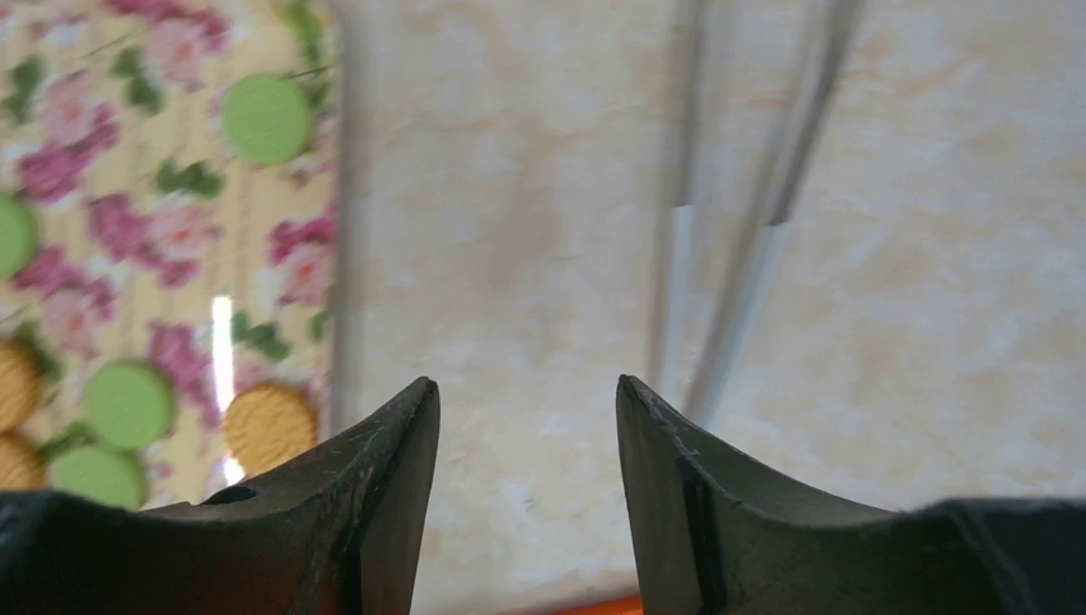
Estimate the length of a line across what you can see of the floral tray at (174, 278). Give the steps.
True size ≈ 15.9 cm
Edges: (37, 253), (334, 253)
Size in the image = 334 - 37 = 297 px
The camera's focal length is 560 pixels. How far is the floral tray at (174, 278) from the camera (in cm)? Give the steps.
Depth = focal length * true size / size in the image = 560 * 15.9 / 297 = 30.0 cm
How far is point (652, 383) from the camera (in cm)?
28.3
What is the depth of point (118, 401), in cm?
28.3
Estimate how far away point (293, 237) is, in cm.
28.0
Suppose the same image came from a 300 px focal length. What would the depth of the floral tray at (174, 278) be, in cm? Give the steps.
Depth = focal length * true size / size in the image = 300 * 15.9 / 297 = 16.1 cm
